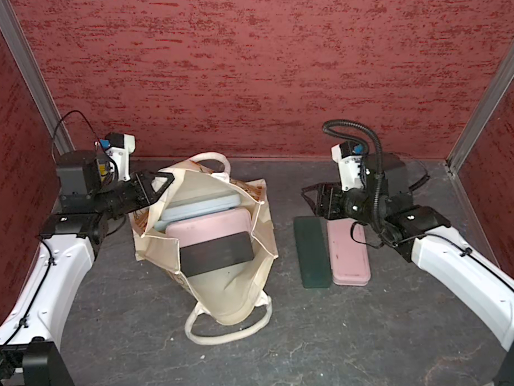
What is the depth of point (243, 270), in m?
0.939
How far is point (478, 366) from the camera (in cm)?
85.5
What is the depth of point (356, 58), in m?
0.993
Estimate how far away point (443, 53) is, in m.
0.991
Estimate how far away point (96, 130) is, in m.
1.182
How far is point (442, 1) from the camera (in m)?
0.892
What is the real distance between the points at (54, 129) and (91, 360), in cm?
65.2
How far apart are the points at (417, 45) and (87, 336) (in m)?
1.023
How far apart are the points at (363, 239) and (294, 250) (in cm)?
17.9
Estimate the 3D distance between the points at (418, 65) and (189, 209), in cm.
67.7
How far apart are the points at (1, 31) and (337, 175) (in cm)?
82.1
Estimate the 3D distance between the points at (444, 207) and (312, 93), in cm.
49.5
